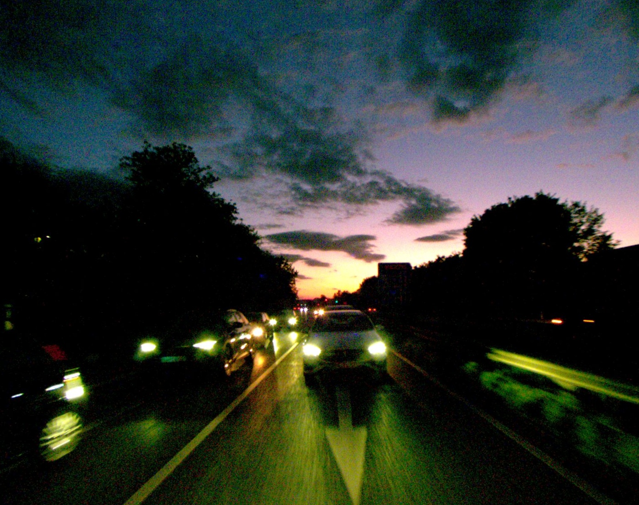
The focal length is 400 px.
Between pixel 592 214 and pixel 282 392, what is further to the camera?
pixel 592 214

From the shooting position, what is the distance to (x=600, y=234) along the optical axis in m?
35.2

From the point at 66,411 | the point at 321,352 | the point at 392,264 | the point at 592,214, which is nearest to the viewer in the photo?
the point at 66,411

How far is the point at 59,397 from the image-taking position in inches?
159

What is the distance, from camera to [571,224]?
117 feet

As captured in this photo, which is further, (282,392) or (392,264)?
(392,264)

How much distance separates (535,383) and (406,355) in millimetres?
6789

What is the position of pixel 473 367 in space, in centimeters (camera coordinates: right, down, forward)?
(296, 219, 742)

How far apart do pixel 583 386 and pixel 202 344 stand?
6938 mm

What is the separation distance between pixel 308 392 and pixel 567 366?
174 inches

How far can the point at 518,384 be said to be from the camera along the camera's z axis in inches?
245

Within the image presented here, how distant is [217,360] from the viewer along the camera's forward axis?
8.42 m

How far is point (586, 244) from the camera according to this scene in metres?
32.2

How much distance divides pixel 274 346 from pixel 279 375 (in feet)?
25.3

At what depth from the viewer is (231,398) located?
7207 mm

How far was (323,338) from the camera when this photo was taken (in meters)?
9.04

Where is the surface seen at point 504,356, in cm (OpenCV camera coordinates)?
(315, 176, 657)

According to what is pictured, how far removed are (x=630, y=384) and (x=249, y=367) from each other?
30.5ft

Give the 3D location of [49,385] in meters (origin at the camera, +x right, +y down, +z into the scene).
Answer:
(-2.75, 1.34, 3.96)

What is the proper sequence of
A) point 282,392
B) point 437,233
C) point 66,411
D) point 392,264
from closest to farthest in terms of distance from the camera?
1. point 66,411
2. point 282,392
3. point 437,233
4. point 392,264

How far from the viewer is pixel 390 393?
23.3 feet

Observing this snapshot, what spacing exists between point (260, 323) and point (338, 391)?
34.2ft

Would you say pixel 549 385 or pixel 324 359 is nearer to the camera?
pixel 549 385
